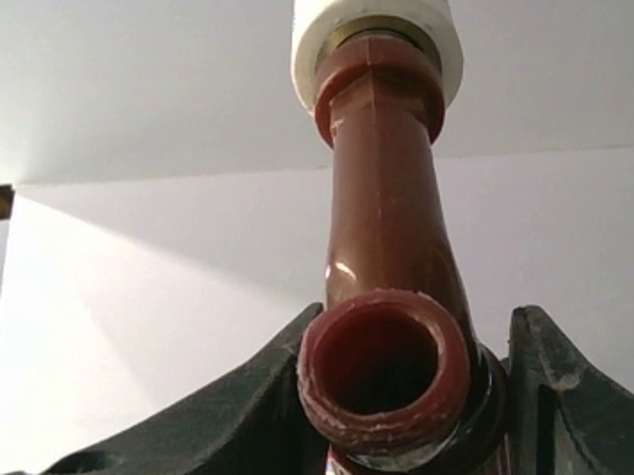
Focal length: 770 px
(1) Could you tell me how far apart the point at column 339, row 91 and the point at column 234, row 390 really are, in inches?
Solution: 2.8
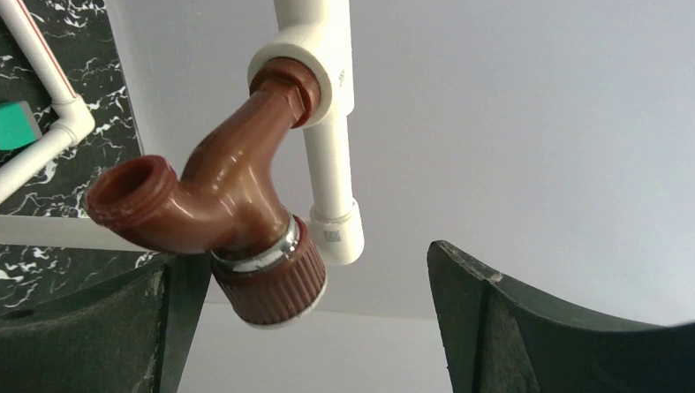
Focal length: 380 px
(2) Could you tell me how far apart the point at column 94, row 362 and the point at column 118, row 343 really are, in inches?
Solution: 0.3
